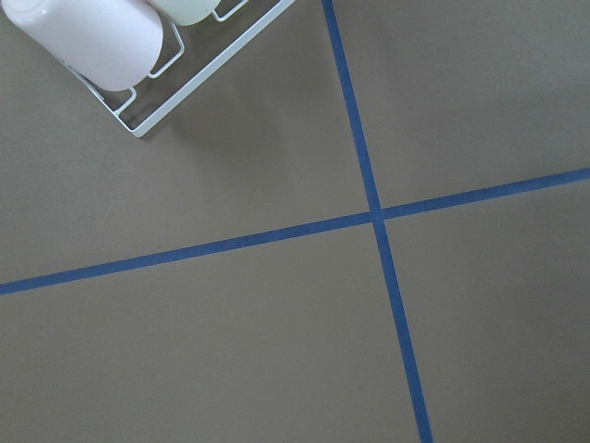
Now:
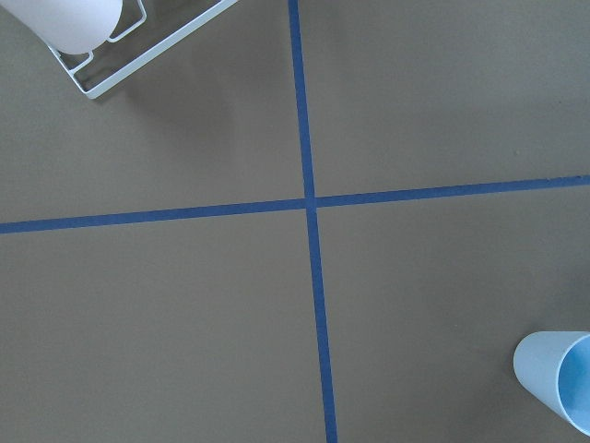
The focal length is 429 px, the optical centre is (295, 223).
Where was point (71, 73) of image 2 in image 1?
[116, 114]
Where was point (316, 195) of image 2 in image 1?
[382, 206]
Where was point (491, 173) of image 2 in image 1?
[575, 159]
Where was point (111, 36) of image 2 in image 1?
[151, 72]
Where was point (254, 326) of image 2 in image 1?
[332, 356]
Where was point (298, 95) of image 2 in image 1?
[348, 104]
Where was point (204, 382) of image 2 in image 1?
[284, 424]
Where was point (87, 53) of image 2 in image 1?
[129, 91]
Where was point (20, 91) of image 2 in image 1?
[68, 139]
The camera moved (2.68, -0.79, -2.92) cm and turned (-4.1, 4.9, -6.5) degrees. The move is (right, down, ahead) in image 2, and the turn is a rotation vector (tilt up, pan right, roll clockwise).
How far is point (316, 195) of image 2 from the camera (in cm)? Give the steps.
Same point in image 1: (382, 206)
Lens distortion: small
Corrected for the turn = (382, 206) rotated by (4.1, -4.9, 6.5) degrees = (348, 183)
Parallax in x = 348 - 316 = 32 px
Pixels from centre = 348 - 295 = 53 px
Depth = (focal length × move right - pixels from centre × move ahead) / parallax = (429 × 2.68 - 53 × (-2.92)) / 32 = (1149.72 - (-154.76)) / 32 = 1304.48 / 32 = 40.8 cm
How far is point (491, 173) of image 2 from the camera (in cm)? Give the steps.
Same point in image 1: (575, 159)
Lens distortion: small
Corrected for the turn = (575, 159) rotated by (4.1, -4.9, 6.5) degrees = (535, 160)
Parallax in x = 535 - 491 = 44 px
Pixels from centre = 535 - 295 = 240 px
Depth = (focal length × move right - pixels from centre × move ahead) / parallax = (429 × 2.68 - 240 × (-2.92)) / 44 = (1149.72 - (-700.8)) / 44 = 1850.52 / 44 = 42.1 cm
